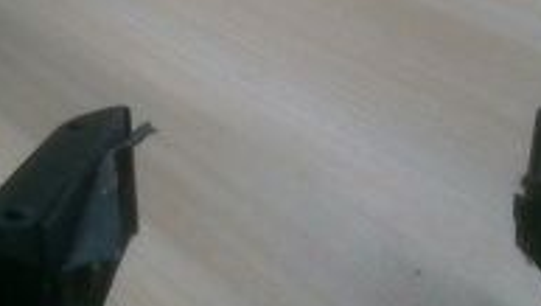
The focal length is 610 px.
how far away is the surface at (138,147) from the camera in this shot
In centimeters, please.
17.4
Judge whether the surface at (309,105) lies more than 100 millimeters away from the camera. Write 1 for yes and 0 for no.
1
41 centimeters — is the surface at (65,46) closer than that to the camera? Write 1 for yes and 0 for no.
1
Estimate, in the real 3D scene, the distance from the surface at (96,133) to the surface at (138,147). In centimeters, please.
8.6
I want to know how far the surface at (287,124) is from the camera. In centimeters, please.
17.1
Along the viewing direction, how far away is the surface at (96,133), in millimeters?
89
